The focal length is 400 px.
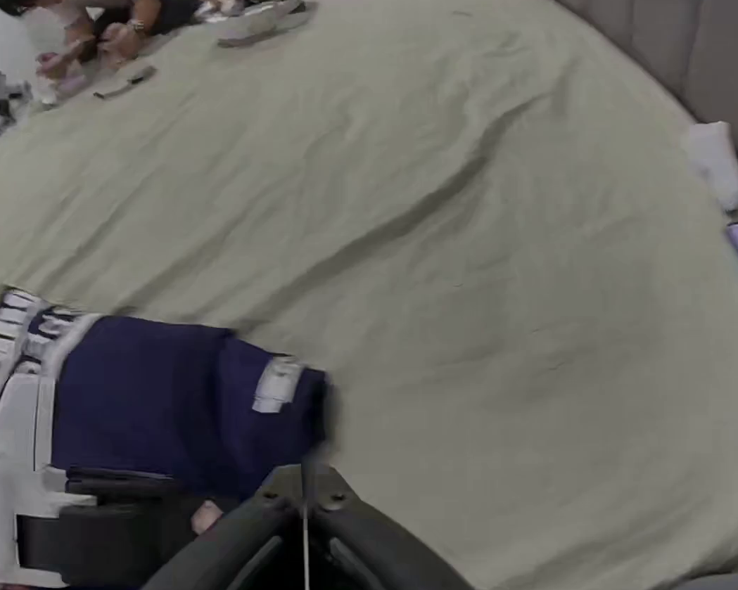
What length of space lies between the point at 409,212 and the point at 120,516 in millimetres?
300

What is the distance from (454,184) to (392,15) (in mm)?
527

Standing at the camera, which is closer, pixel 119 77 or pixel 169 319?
pixel 169 319

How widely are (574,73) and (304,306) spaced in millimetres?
496

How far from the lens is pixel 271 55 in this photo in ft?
1.92

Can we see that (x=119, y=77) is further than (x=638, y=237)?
Yes

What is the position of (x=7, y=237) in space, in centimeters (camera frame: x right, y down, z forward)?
(-51.1, -8.5, 40.8)

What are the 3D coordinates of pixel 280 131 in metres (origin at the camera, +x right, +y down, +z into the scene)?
(-0.099, -0.190, 0.433)

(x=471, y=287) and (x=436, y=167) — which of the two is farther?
(x=436, y=167)

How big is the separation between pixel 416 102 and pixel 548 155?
16.7 cm

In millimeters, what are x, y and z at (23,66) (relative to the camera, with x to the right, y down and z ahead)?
(-2334, -1645, 1759)

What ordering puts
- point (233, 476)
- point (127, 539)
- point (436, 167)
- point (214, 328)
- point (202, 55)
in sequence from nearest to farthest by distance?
1. point (127, 539)
2. point (233, 476)
3. point (214, 328)
4. point (436, 167)
5. point (202, 55)

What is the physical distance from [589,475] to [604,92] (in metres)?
0.47

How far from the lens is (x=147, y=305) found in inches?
12.22

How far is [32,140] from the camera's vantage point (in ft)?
1.97

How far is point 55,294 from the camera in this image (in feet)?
1.09

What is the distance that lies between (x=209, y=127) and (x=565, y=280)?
0.45 metres

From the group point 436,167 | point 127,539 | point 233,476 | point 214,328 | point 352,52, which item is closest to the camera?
point 127,539

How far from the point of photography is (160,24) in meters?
0.91

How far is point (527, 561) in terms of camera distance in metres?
0.19

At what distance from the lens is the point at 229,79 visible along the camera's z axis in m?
0.55

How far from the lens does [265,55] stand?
1.948ft

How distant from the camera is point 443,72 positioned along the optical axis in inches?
18.95
